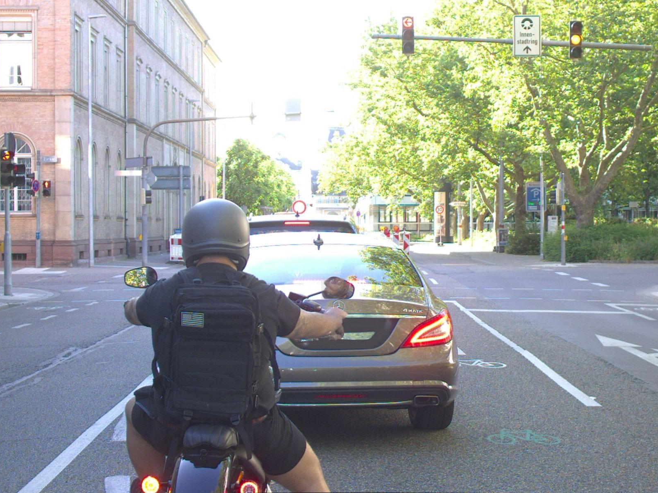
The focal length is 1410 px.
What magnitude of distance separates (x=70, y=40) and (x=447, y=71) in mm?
29548

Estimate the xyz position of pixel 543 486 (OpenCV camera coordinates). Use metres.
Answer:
(1.25, 1.39, 8.19)

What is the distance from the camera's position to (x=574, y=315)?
23.9 meters

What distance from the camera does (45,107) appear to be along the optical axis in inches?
1908

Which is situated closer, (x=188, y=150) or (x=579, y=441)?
(x=579, y=441)

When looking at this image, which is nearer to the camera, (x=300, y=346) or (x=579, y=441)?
(x=300, y=346)

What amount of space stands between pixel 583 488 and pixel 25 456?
12.2ft

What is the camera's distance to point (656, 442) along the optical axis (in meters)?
9.96

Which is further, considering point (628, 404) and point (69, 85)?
point (69, 85)

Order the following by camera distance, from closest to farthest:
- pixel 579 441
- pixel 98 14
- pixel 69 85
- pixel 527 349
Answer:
pixel 579 441, pixel 527 349, pixel 69 85, pixel 98 14

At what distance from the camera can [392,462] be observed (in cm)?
890

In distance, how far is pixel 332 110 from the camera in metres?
51.8

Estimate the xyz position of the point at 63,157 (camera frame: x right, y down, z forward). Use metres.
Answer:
(-9.07, -3.03, 48.21)

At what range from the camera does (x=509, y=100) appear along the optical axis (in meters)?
57.4

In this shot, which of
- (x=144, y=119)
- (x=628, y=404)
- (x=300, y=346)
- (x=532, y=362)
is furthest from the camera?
(x=144, y=119)

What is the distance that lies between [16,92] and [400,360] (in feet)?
136

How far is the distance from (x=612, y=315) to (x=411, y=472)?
15.8 metres

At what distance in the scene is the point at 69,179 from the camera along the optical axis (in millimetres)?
48489

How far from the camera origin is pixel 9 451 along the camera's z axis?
9.55 metres

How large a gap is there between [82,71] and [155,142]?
1551 centimetres

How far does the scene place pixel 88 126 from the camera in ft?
163

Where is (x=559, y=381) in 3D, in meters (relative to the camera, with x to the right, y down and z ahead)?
(2.24, 1.30, 13.65)

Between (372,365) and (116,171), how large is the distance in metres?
47.1
